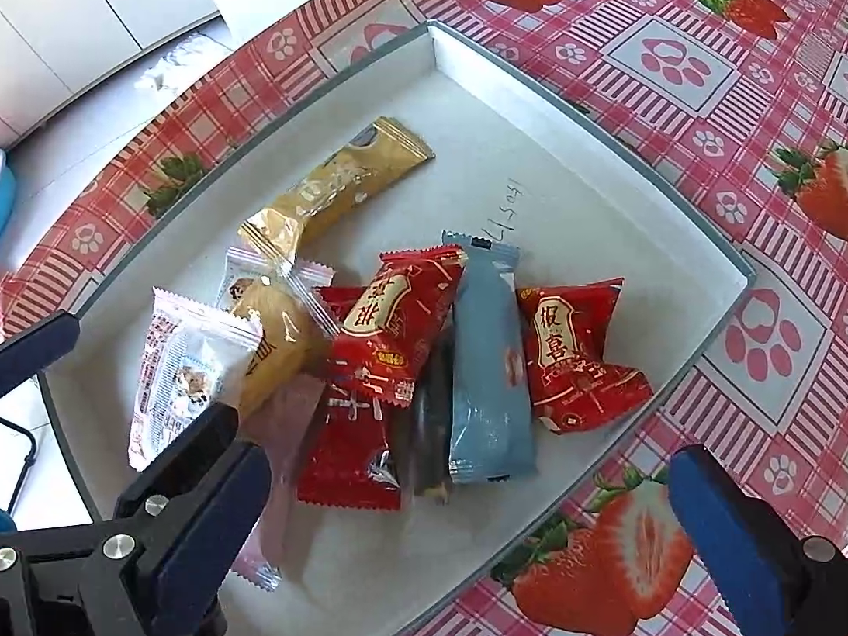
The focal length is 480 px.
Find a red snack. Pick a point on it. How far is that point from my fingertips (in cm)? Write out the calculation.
Where the fingertips would meet: pixel (468, 439), depth ≈ 12.9 cm
Red snack: pixel (579, 392), depth ≈ 17.2 cm
Forward = object depth - fingertip depth = 17.2 - 12.9 = 4.3 cm
Right of the fingertips ≈ 4.1 cm
Down from the fingertips ≈ -0.5 cm
Distance = sqrt(forward^2 + right^2 + down^2) = sqrt(4.3^2 + 4.1^2 + (-0.5)^2) = 6.0 cm
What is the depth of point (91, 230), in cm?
19.4
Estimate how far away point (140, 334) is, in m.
0.212
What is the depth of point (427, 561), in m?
0.174
